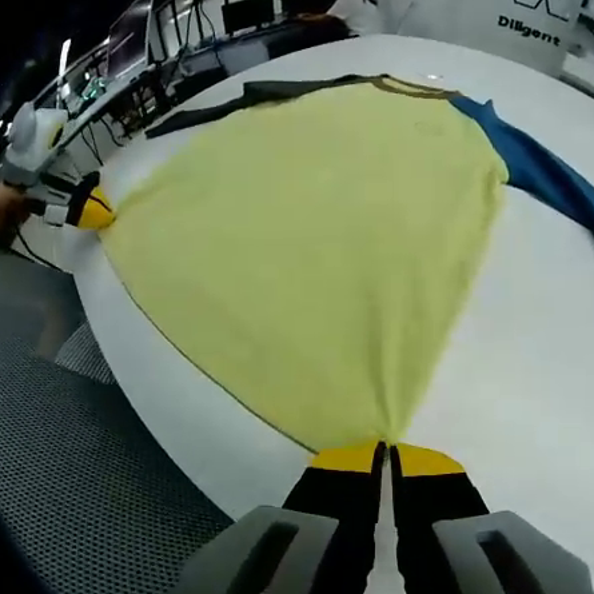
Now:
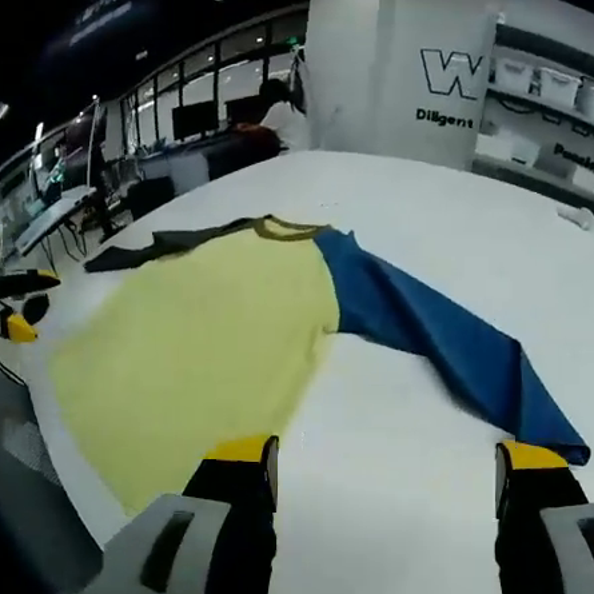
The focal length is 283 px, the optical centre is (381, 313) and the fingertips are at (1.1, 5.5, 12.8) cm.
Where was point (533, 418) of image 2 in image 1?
out of view
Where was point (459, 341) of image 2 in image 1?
out of view
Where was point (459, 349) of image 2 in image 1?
out of view
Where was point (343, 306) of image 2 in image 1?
[508, 162]
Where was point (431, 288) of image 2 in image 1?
[579, 172]
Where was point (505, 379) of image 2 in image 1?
out of view
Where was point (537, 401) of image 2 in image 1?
out of view
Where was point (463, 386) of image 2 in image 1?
out of view
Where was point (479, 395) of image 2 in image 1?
out of view
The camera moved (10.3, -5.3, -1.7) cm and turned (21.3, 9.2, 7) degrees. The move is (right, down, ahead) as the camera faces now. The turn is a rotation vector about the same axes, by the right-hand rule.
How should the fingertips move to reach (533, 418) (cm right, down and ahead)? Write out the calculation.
In image 1: out of view, so can't triangulate
Depth: about 19.0 cm
Right of the camera: about 12.0 cm
Down from the camera: about 8.3 cm
Offset = (right, down, depth) - fingertips = (12.0, 8.3, 19.0) - (1.1, 5.5, 12.8) = (10.9, 2.8, 6.2) cm
Between the fingers? no
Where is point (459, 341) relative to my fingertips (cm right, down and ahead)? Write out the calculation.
In image 1: out of view, so can't triangulate
Depth: about 25.7 cm
Right of the camera: about 7.3 cm
Down from the camera: about 2.6 cm
Offset = (right, down, depth) - fingertips = (7.3, 2.6, 25.7) - (1.1, 5.5, 12.8) = (6.2, -2.9, 12.9) cm
Between the fingers? no
